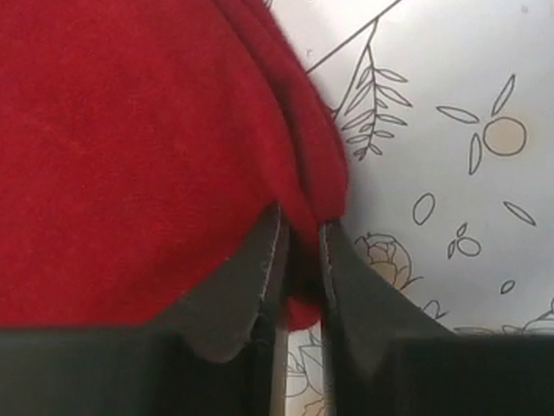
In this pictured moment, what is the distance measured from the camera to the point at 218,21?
0.135m

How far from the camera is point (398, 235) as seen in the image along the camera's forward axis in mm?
150

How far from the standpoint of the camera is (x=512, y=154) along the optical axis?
0.439 ft

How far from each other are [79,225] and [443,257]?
0.091 m

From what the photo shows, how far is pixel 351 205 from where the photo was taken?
151 mm

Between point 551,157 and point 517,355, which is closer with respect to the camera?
point 517,355

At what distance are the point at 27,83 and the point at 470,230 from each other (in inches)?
4.42

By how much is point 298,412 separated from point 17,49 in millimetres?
122

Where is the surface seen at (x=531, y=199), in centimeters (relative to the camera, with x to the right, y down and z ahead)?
(5.7, -0.2, 13.6)

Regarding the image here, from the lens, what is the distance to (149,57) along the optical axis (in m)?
0.140

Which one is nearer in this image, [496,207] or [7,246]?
[496,207]

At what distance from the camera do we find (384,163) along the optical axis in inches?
5.69

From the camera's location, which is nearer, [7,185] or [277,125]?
[277,125]

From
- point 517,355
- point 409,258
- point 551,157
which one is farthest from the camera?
point 409,258

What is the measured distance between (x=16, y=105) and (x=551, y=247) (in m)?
0.132

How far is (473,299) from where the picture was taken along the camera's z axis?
0.150 metres

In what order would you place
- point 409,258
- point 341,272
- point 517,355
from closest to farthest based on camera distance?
point 517,355, point 341,272, point 409,258

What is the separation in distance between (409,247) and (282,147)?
0.041 m

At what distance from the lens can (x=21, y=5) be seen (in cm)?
14.3

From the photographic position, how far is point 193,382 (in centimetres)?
4.5

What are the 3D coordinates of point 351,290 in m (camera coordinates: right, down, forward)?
(0.011, 0.012, 0.094)

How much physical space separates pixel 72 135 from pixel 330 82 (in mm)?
64

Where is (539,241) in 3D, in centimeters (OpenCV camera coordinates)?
(6.0, 0.8, 13.9)
